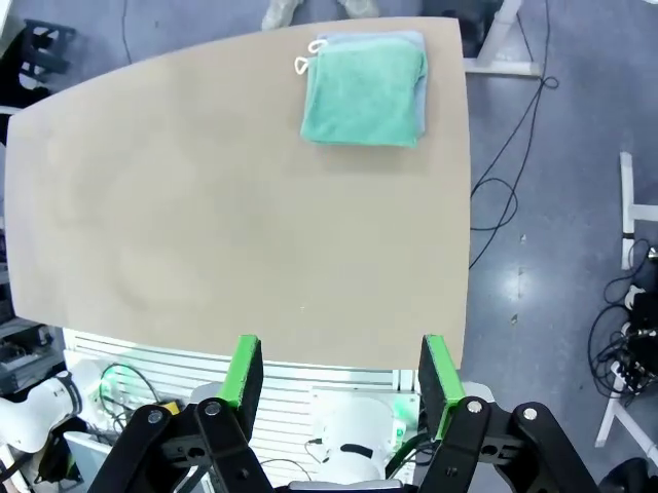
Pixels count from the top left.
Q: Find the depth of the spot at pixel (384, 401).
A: About 29.5 in.
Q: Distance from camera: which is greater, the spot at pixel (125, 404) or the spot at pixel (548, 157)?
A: That would be the spot at pixel (548, 157).
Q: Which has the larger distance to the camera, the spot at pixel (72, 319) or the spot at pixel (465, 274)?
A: Farther: the spot at pixel (72, 319)
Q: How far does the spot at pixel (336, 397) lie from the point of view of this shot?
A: Its depth is about 30.5 in.
